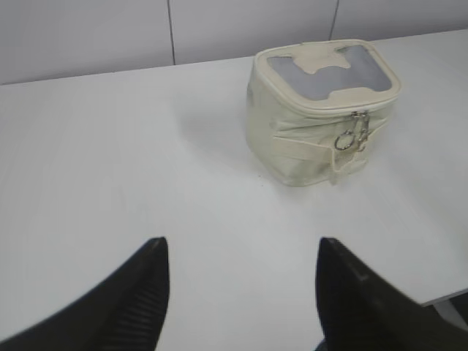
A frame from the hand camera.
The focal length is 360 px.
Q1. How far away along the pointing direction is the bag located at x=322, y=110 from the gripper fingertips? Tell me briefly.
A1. 0.293 m or so.

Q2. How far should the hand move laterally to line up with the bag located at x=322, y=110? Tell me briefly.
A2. From here, 0.092 m to the right.

